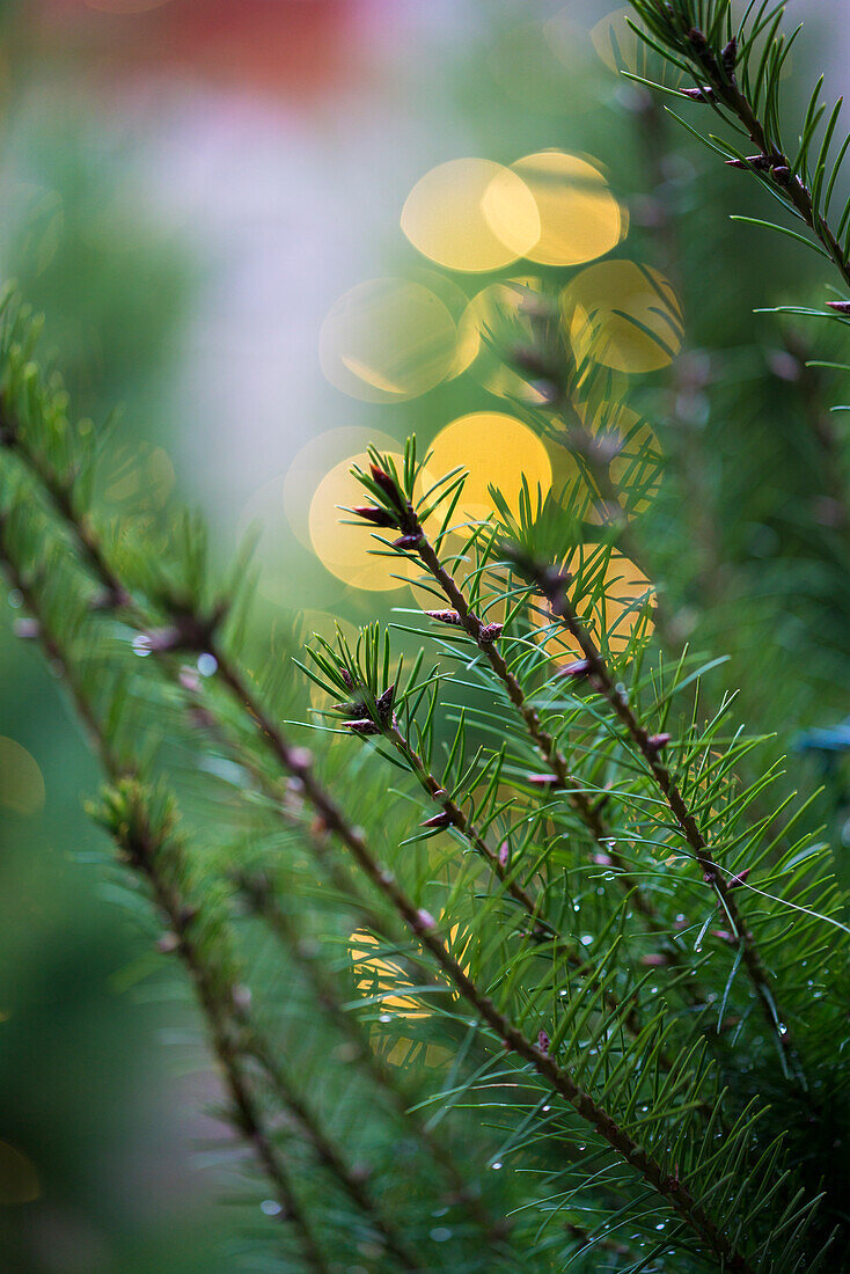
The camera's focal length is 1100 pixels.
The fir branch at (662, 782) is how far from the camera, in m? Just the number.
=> 0.277
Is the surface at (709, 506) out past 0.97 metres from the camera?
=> no
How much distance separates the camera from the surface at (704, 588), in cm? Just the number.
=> 41.0
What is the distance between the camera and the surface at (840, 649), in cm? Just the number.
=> 41.3
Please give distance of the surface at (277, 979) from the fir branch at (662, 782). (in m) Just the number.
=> 0.179
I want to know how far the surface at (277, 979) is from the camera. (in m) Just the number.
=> 0.388
